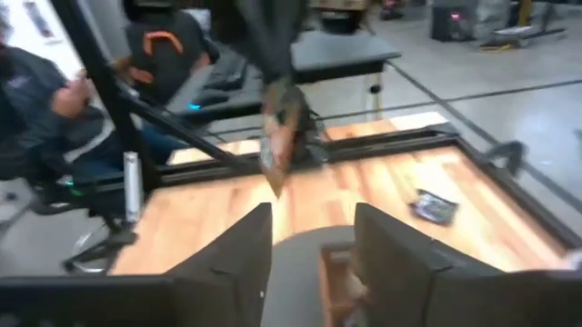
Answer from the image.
**Question:** How should I move — left/right, up/down — so the gripper aims at the small sachet seen at x=272, y=156? Reply in plain English.
**Answer:** Needs 20mm left and 1mm up to point at the small sachet seen at x=272, y=156.

